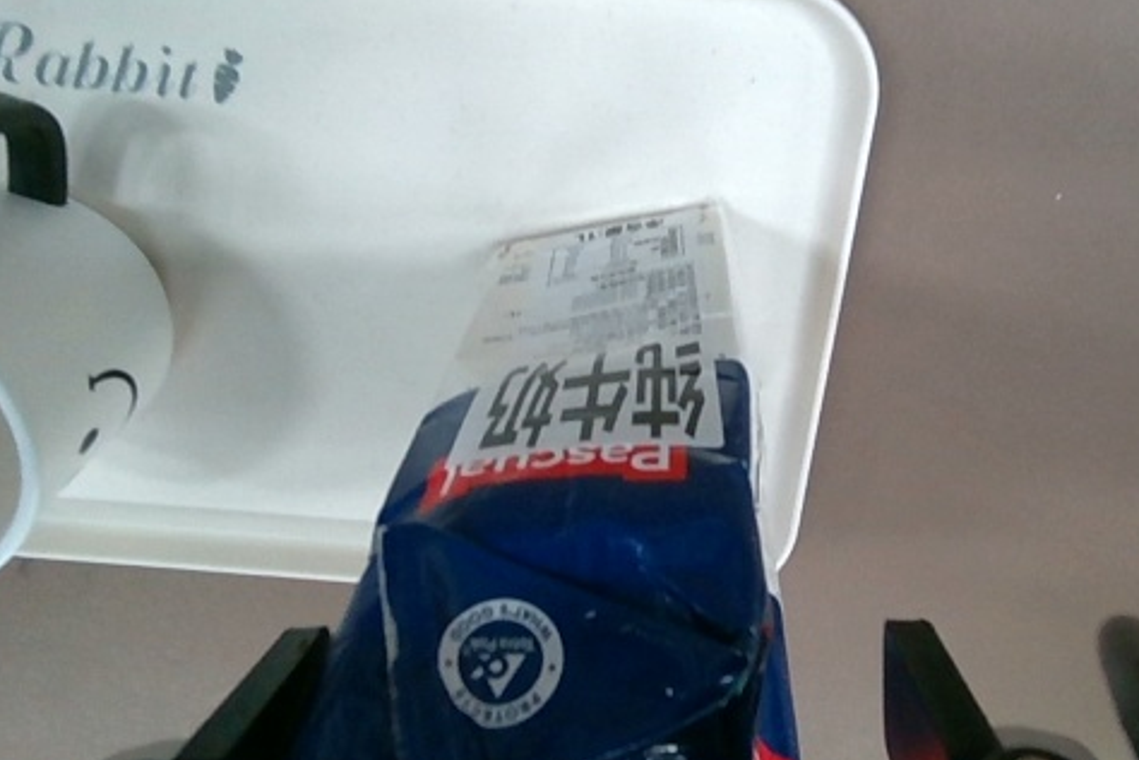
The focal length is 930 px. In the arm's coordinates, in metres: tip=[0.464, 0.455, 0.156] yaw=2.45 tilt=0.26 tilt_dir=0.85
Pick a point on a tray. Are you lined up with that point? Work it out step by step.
Tray: at (315, 116)
Going straight down, the gripper lands at: (637, 304)
Error right in the picture ≈ -0.096 m
Error up in the picture ≈ 0.064 m
Picture right, in the arm's axes = (cos(yaw), sin(yaw)) = (cos(2.45), sin(2.45)) = (-0.770, 0.638)
Picture up, in the arm's axes = (-sin(yaw), cos(yaw)) = (-0.638, -0.770)
Move = error right × picture right + error up × picture up = -0.096 × (-0.770, 0.638) + 0.064 × (-0.638, -0.770) = (0.033, -0.111) m
New position = tip + move = (0.464, 0.455) + (0.033, -0.111) = (0.497, 0.344) m
Distance to move = √(0.033² + (-0.111)²) = 0.116 m
Lined up (within 0.02 m)? 0.116 ≥ 0.02, so no
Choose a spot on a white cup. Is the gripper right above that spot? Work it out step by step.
White cup: at (32, 330)
Going straight down, the gripper lands at: (637, 304)
Error right in the picture ≈ -0.153 m
Error up in the picture ≈ 0.023 m (measured parallel to the ground, though from here the point appears below the landing spot)
Picture right, in the arm's axes = (cos(yaw), sin(yaw)) = (cos(2.45), sin(2.45)) = (-0.770, 0.638)
Picture up, in the arm's axes = (-sin(yaw), cos(yaw)) = (-0.638, -0.770)
Move = error right × picture right + error up × picture up = -0.153 × (-0.770, 0.638) + 0.023 × (-0.638, -0.770) = (0.103, -0.115) m
New position = tip + move = (0.464, 0.455) + (0.103, -0.115) = (0.567, 0.340) m
Distance to move = √(0.103² + (-0.115)²) = 0.154 m
Lined up (within 0.02 m)? 0.154 ≥ 0.02, so no
